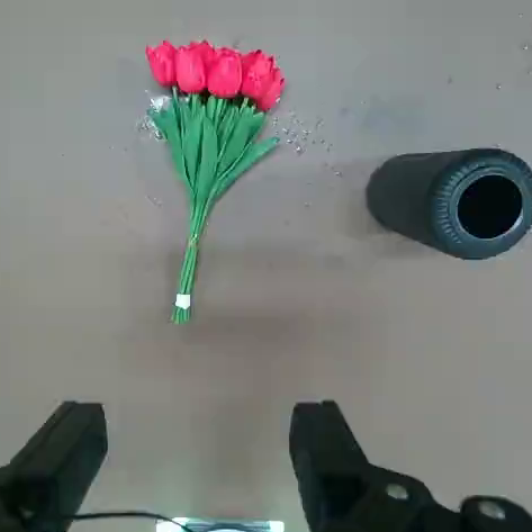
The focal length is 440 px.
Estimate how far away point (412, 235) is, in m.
0.459
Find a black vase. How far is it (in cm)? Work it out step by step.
Location: (467, 203)
Opposite edges: (453, 151), (453, 255)
Apparent span = 255 - 151 = 104 px
Actual span ≈ 8.9 cm
Depth = focal length · actual span / apparent span = 440 · 8.9 / 104 = 37.7 cm
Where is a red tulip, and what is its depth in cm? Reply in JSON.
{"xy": [160, 56], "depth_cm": 48.7}
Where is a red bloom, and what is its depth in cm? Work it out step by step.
Location: (224, 70)
Opposite edges: (224, 47), (224, 97)
Apparent span = 97 - 47 = 50 px
Actual span ≈ 5.9 cm
Depth = focal length · actual span / apparent span = 440 · 5.9 / 50 = 51.9 cm
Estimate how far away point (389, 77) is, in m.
0.515
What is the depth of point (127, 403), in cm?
62.4
